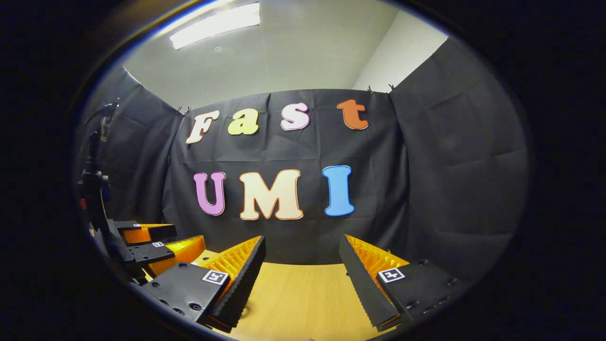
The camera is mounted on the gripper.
Operator: In this picture, how far from the camera is the spot at [207, 123]? In millimeters, please.
Robot: ~1074 mm
Operator: Guess how far the spot at [225, 169] is from the lens. In millimeters, please.
Robot: ~936 mm
Operator: The spot at [377, 206] is how far from the camera? In millimeters, please.
Robot: ~797 mm
Operator: Give me the range from the camera to the spot at [363, 217]. In millimeters, please.
Robot: ~800 mm
Operator: Is the camera closer to the spot at [301, 101] than to the spot at [256, 210]? Answer yes or no.
Robot: no
Operator: What distance separates the spot at [298, 282] from the camera? In millimeters, please.
Robot: ~576 mm
Operator: Please give distance of the spot at [256, 210] from the spot at [301, 101]. In millimeters, please.
Robot: ~952 mm
